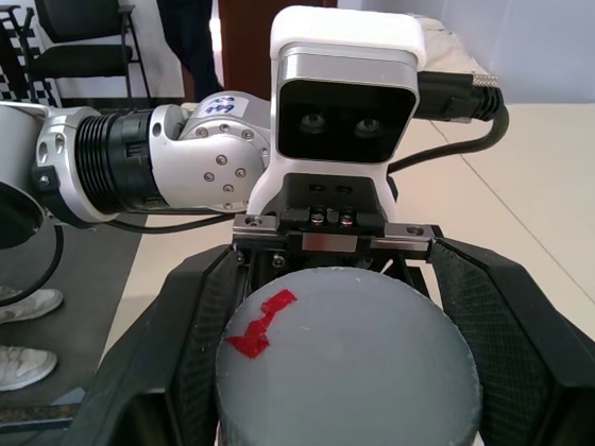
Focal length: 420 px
Find the distance between the surface at (582, 315) and the camera. (in cm) Digits only.
35.2
What is the Euclidean distance between the surface at (408, 390) and the surface at (582, 315)? (in cm) Digits only.
36.4
For this image, is the camera closer to the surface at (189, 189) or not, when compared with the surface at (406, 438)? (Y/N)
N
Does the surface at (408, 390) sit beyond the 5 cm mark from the camera? (Y/N)
Y
Can you estimate how far the surface at (227, 315) is from the surface at (505, 422)? (in cm) Digits only.
5.4
How far apart are the surface at (567, 281) and the surface at (189, 189) in real space, point to point? (in cm) Digits only.
35.5
is the surface at (505, 422) behind the surface at (567, 281) depth-wise
(Y/N)
N
So is the surface at (227, 315) further from the camera than 5 cm, would you say? (Y/N)
Y
